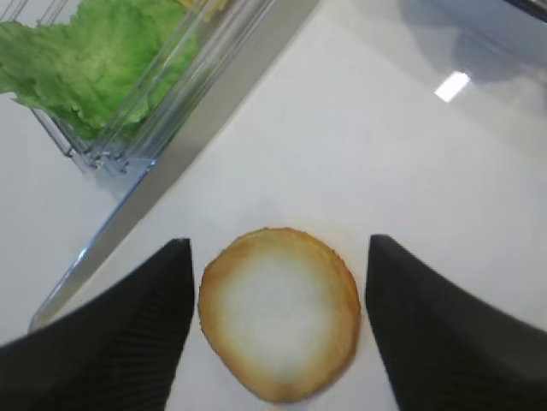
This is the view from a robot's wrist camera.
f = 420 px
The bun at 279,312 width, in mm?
94 millimeters
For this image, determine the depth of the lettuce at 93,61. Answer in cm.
26.0 centimeters
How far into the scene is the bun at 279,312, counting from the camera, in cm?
24.3 centimeters
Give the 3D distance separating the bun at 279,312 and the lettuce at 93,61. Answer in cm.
18.9 centimeters
